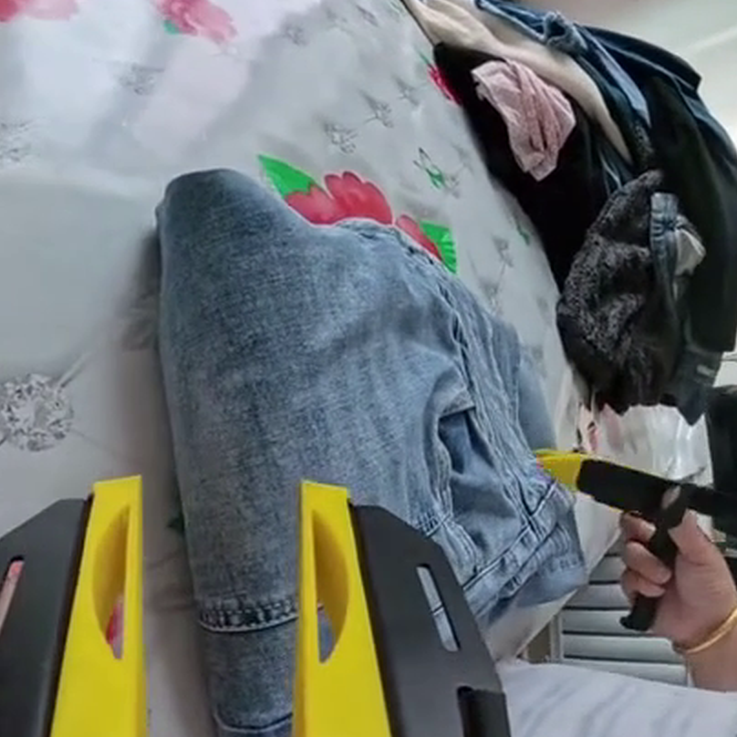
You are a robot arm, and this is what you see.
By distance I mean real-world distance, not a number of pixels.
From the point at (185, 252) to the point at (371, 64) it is 70.2 cm.
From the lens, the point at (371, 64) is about 84.5 cm away.
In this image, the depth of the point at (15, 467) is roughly 25.0 cm.
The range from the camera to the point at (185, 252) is 32.5 cm.
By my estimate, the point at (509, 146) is 111.4 cm from the camera.
